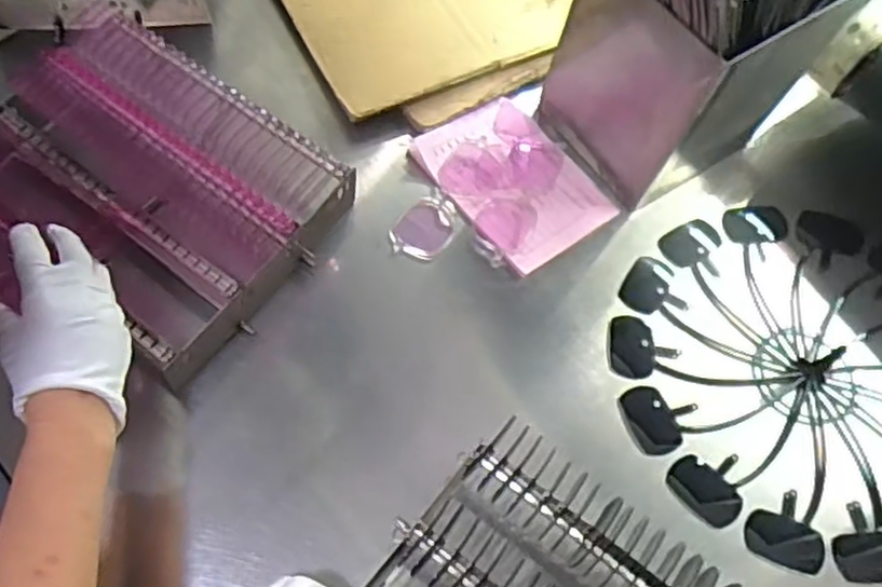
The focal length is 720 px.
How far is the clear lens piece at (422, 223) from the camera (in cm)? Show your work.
Opposite edges: (450, 202), (401, 254)
Real span ≈ 6.8 cm
Apparent span = sqrt((450 - 401)^2 + (254 - 202)^2) = 71 px
Distance from the camera = focal length * real span / apparent span = 720 * 6.8 / 71 = 69.0 cm
